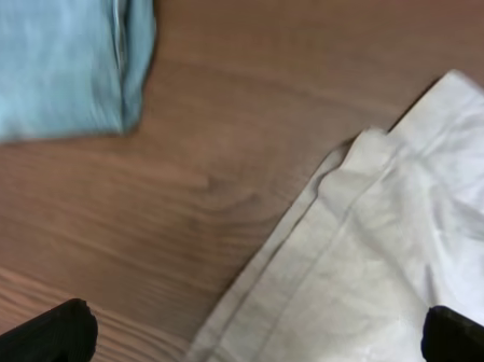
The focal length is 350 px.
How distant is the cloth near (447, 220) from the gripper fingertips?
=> approx. 216 millimetres
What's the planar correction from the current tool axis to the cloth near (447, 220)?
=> 140 millimetres right, 58 millimetres down
